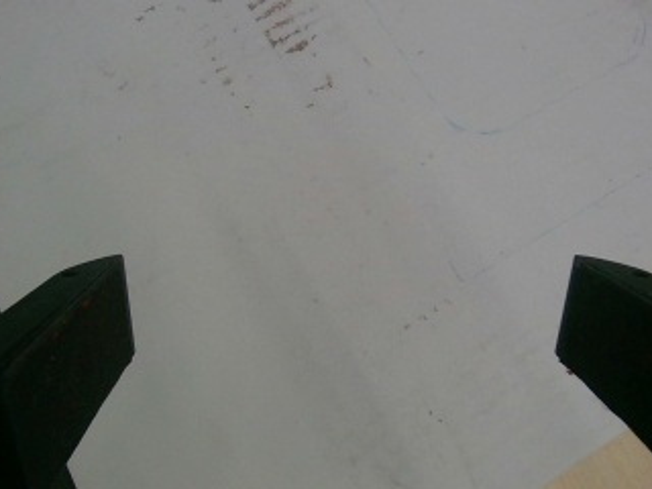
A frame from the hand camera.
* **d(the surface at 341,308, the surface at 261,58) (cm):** 17.5
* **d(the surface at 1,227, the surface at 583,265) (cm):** 29.8
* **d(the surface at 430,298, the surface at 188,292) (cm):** 14.7
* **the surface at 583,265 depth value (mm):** 90
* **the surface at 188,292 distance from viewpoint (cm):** 26.0
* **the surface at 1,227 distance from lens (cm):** 25.6
